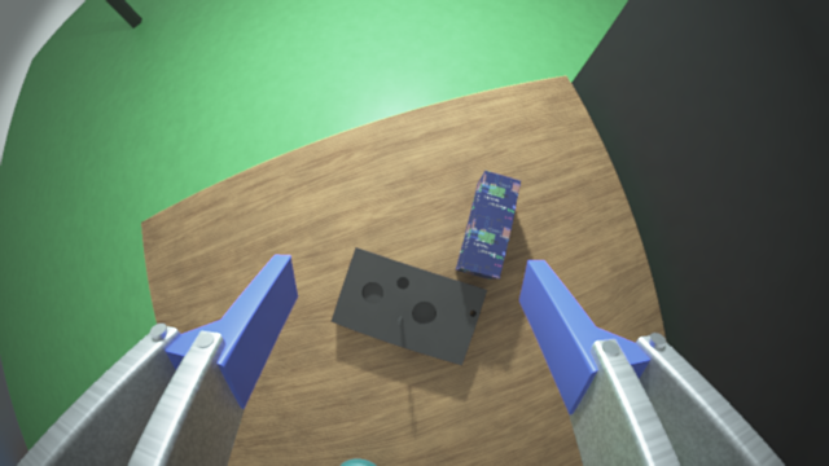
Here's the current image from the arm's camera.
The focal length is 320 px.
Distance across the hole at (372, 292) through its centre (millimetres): 34
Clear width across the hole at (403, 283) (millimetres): 19
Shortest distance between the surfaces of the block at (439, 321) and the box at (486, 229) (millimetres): 16
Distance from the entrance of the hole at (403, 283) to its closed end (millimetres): 15
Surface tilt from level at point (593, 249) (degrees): 0
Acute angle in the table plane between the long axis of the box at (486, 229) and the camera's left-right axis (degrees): 74
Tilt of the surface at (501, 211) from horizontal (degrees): 0
